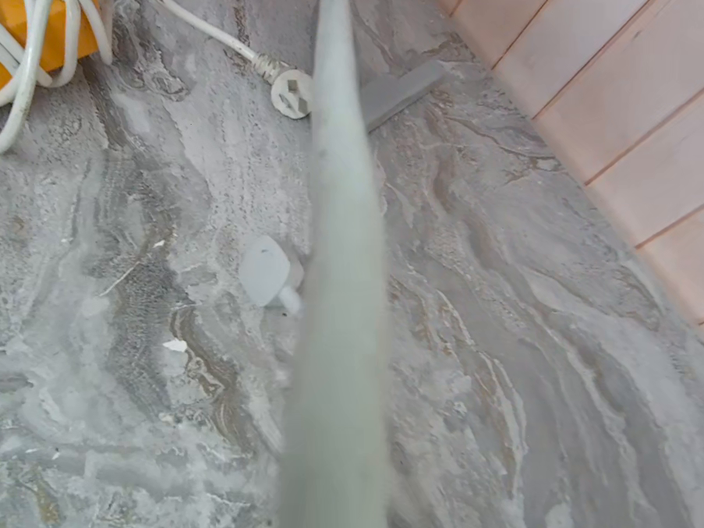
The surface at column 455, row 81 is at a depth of 48.5 cm.
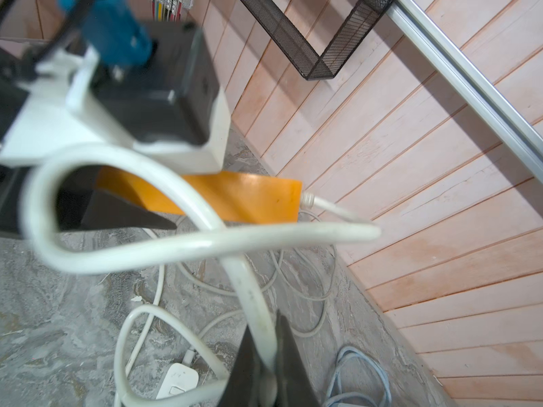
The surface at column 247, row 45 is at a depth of 52.1 cm.
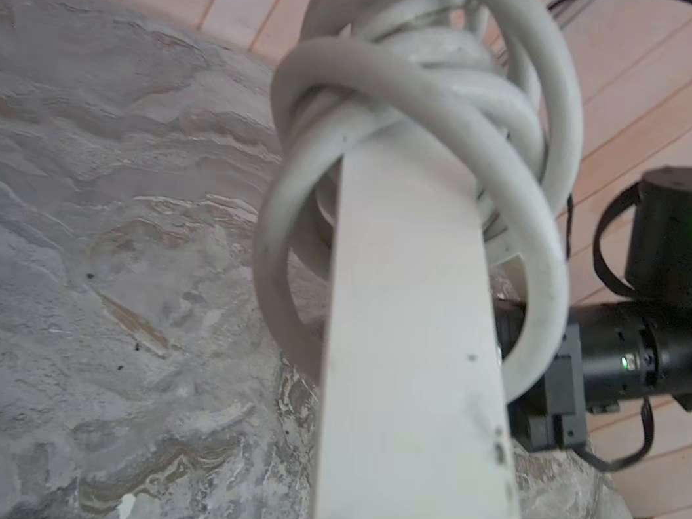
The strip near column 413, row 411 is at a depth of 6.2 cm.
